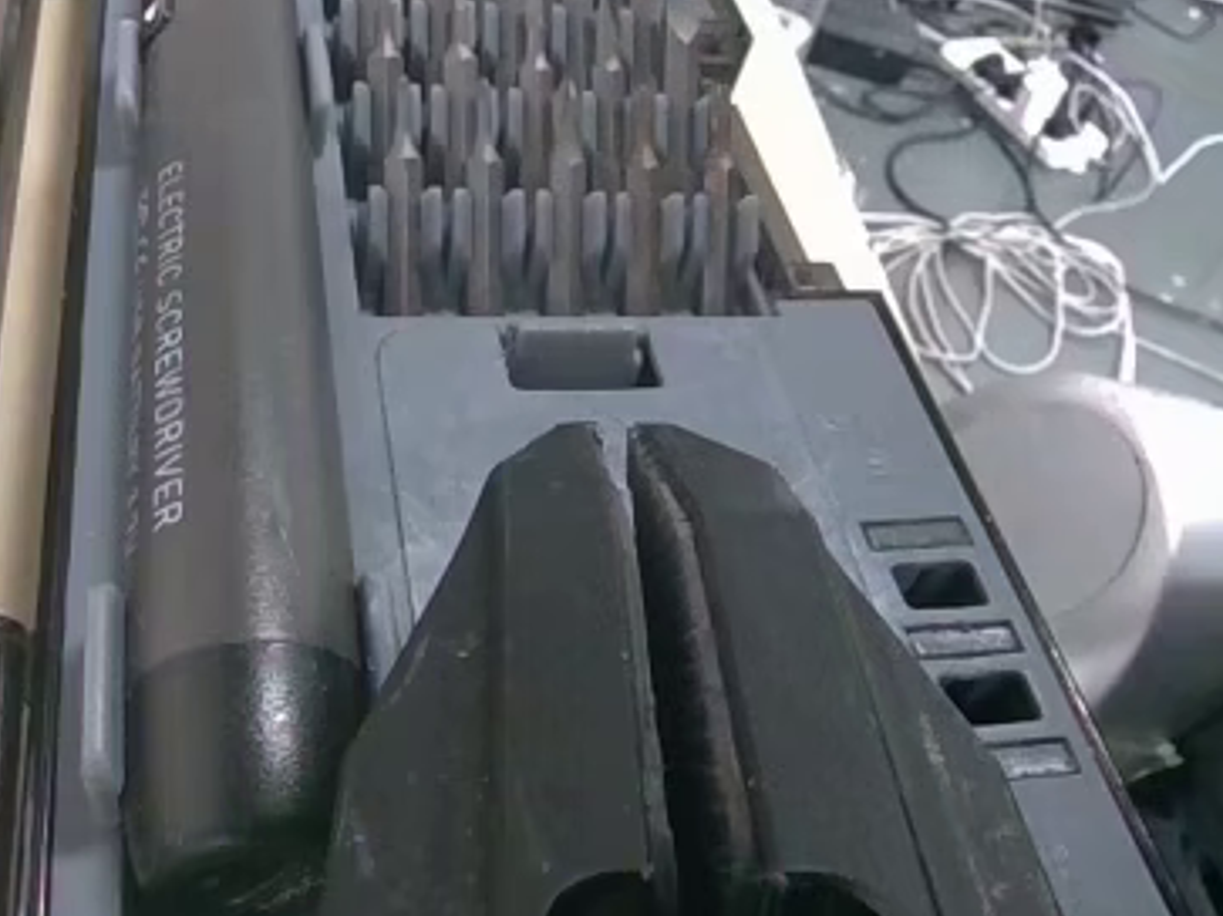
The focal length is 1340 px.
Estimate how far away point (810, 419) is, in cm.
12.3
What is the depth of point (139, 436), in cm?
10.6
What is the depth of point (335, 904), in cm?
6.2
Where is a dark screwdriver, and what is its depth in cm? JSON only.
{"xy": [244, 638], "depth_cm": 8.9}
